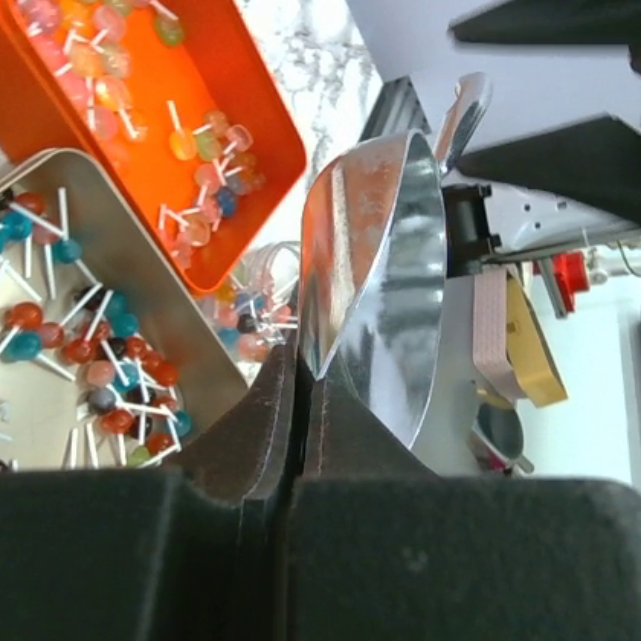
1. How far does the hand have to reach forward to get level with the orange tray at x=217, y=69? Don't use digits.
Thirteen inches.
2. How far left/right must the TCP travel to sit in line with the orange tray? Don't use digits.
Three inches left.
